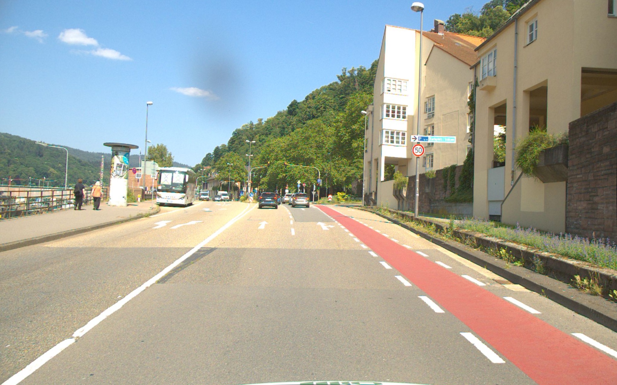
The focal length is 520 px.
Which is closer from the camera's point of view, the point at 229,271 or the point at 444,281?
the point at 444,281

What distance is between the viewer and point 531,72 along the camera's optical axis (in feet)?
75.2

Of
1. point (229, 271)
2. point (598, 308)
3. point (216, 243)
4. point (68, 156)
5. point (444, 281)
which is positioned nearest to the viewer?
point (598, 308)

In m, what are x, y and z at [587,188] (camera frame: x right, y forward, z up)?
(8.19, 15.49, 0.03)

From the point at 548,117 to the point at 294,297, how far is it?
1750cm

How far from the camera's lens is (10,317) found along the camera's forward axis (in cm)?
633

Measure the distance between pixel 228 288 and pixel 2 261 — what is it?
6222mm

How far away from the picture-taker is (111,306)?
22.6 ft

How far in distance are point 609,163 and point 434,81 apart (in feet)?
126

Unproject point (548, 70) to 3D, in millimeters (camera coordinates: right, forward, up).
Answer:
(9704, 21421, 4683)

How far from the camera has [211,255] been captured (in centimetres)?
1239

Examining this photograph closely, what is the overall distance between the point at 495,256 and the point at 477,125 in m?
18.9

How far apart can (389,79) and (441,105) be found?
27.4 feet

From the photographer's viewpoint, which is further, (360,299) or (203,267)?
(203,267)

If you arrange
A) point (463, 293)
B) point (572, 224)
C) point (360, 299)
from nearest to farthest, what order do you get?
1. point (360, 299)
2. point (463, 293)
3. point (572, 224)

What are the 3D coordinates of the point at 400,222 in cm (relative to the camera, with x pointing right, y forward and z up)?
(428, 2559, -154)

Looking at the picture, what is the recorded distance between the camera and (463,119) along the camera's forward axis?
152ft

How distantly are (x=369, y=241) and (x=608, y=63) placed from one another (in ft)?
38.5

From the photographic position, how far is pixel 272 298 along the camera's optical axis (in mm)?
7374

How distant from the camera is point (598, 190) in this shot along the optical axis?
582 inches

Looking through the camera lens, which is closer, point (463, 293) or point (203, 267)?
point (463, 293)

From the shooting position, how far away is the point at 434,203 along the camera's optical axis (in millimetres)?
36516

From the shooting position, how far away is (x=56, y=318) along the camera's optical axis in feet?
20.3
